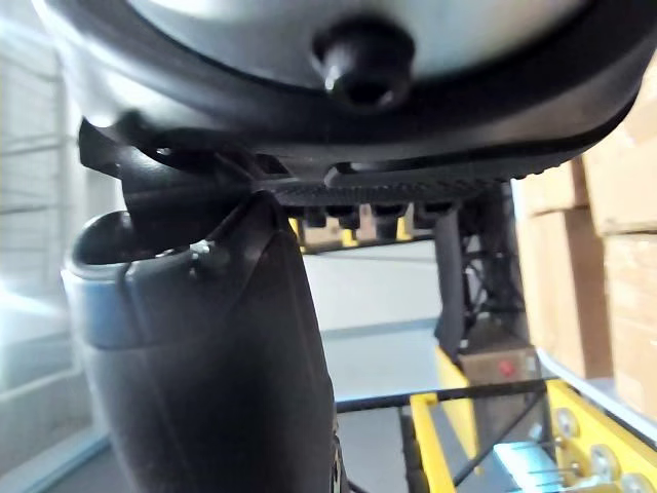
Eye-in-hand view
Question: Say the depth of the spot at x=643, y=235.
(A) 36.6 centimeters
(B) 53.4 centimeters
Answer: (A)

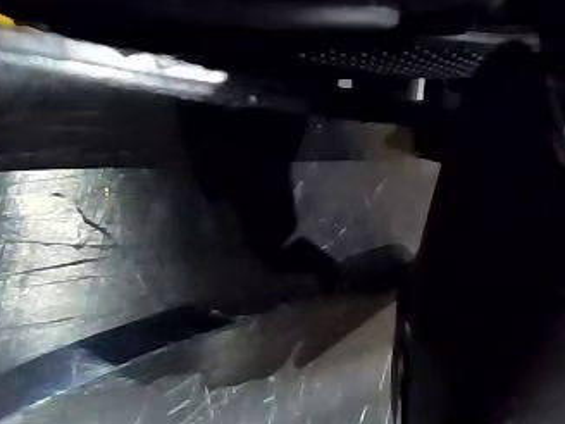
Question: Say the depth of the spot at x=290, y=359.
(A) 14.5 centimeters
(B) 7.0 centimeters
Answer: (A)

